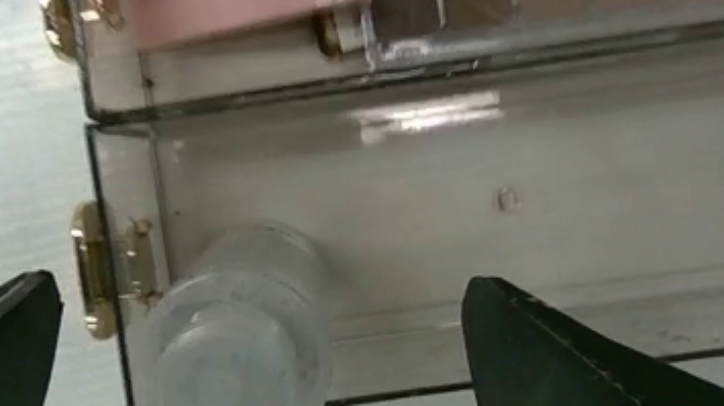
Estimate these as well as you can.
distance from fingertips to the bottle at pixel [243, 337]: 1.0 centimetres
